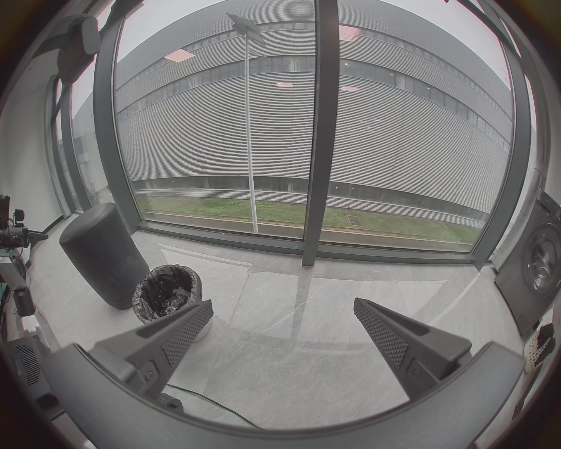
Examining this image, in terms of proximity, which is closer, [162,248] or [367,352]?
[367,352]

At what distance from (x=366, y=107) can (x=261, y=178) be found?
0.586 metres

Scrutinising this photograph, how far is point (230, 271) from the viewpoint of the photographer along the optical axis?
75.0 cm

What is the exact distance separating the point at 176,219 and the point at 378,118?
4.584 feet

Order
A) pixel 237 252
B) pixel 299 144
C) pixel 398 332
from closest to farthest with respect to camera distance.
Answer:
pixel 398 332 < pixel 299 144 < pixel 237 252

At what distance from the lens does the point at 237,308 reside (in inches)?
23.08

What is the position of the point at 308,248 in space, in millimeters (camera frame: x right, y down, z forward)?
(144, 110, 715)

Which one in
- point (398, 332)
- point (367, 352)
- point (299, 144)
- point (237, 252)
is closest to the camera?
point (398, 332)

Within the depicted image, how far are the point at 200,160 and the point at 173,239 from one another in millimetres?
602

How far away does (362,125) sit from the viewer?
505 mm

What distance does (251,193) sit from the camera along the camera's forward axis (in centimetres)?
81.6

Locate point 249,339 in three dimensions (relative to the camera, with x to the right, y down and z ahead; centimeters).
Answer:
(-11.1, 42.8, 47.9)

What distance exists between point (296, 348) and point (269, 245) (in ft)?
1.775

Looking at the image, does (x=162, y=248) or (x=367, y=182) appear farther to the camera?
(x=162, y=248)

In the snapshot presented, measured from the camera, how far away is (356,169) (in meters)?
0.615

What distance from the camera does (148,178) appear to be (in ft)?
2.877

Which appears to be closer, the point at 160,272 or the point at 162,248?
the point at 160,272

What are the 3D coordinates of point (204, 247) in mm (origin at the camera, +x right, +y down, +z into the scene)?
(-470, 139, 899)

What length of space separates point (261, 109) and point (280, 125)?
0.114 metres

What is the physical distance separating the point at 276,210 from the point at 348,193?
39.3 centimetres

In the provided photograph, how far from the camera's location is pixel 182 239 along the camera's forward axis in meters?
0.958

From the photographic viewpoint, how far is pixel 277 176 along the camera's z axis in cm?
73.8

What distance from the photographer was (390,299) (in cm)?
56.5
